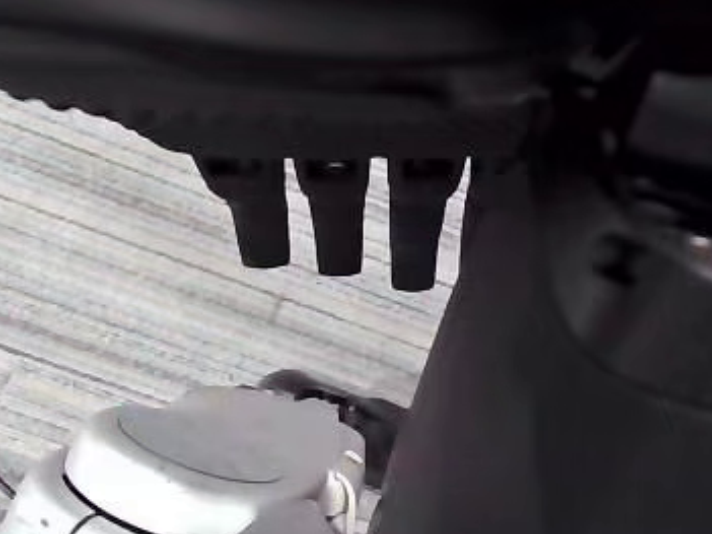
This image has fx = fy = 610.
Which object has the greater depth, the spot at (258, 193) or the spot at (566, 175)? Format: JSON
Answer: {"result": "spot at (258, 193)"}
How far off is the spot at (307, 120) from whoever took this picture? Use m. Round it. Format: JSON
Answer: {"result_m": 0.07}
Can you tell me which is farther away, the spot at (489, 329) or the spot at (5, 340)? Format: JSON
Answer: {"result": "spot at (5, 340)"}
